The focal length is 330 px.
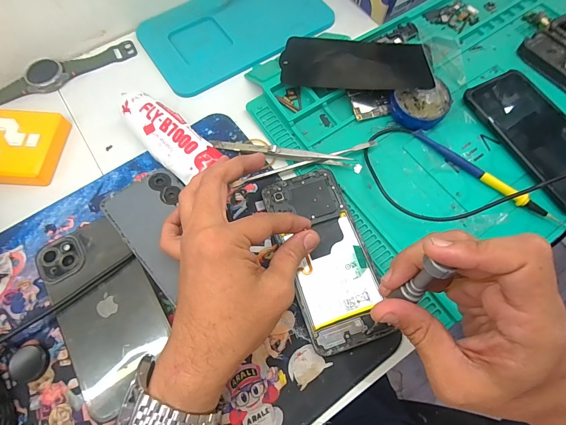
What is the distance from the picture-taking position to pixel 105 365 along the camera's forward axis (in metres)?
0.27

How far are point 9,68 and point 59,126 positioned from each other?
111mm

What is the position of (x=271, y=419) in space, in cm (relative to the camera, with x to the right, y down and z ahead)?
(-0.9, 16.1, 25.6)

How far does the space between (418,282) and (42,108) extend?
1.418 feet

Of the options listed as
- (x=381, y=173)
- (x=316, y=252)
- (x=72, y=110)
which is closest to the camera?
(x=316, y=252)

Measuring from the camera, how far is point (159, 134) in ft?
1.08

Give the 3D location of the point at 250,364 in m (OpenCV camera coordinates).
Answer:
(-0.027, 0.125, 0.272)

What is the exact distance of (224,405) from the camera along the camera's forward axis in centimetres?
26.0

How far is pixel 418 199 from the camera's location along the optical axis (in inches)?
12.95

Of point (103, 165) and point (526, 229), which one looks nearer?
point (526, 229)

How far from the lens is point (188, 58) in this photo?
40.7 centimetres

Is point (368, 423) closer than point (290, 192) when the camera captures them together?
No

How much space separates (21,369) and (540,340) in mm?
356

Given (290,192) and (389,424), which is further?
(389,424)

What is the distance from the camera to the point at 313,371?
0.883 feet

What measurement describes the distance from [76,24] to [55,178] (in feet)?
0.65

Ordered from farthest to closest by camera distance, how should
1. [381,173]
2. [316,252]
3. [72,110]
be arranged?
[72,110]
[381,173]
[316,252]

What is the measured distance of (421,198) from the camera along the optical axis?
330 mm

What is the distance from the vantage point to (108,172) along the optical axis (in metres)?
0.35

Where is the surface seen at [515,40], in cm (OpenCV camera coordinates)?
(28.6, -21.2, 40.7)

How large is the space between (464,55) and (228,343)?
0.42 m

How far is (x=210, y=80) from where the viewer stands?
39.2 cm

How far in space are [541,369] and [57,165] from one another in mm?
434
